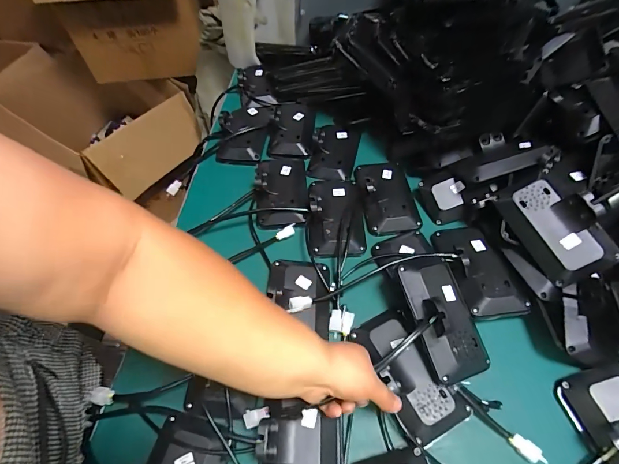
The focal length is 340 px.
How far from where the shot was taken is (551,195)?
1.560 ft

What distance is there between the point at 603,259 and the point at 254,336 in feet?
1.500

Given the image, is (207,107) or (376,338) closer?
(376,338)

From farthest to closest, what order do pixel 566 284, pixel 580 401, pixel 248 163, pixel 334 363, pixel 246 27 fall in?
1. pixel 246 27
2. pixel 248 163
3. pixel 566 284
4. pixel 580 401
5. pixel 334 363

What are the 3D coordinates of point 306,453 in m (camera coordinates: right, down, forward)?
(-0.004, 0.254, 0.385)

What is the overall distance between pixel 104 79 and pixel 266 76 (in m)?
1.017

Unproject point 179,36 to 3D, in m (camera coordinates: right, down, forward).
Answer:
(-0.465, -0.700, 1.201)

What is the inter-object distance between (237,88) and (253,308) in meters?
0.684

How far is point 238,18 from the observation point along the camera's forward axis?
31.92 inches

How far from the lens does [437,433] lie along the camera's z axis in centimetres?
41.0

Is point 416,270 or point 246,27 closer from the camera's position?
point 416,270

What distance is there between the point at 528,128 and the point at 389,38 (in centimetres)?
28.2

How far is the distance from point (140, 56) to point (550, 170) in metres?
1.453

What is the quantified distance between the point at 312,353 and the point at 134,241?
0.185 m

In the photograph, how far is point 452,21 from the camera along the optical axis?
1.670 feet

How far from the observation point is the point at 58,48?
7.052ft

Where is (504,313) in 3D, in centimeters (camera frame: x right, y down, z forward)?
(26.9, 11.2, 46.3)

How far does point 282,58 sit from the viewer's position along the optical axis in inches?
31.74

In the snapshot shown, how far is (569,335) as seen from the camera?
43.2cm

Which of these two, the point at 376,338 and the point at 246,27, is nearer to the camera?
the point at 376,338

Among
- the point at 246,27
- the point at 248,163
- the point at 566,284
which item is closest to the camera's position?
the point at 566,284

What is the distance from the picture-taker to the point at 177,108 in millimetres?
1385

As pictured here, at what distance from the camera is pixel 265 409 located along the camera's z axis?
406 millimetres
